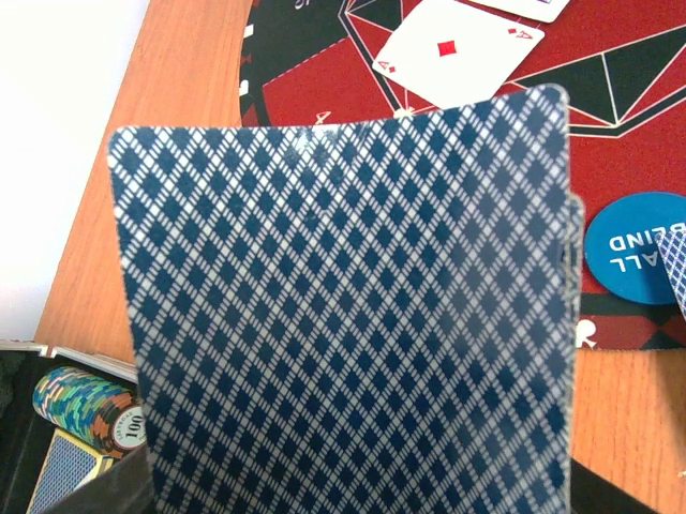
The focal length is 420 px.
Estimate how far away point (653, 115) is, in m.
0.19
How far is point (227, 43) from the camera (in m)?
0.37
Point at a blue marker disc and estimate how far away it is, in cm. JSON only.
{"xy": [623, 256], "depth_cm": 17.7}
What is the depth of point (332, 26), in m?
0.31
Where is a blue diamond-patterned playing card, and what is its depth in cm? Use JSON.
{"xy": [354, 293], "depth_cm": 5.9}
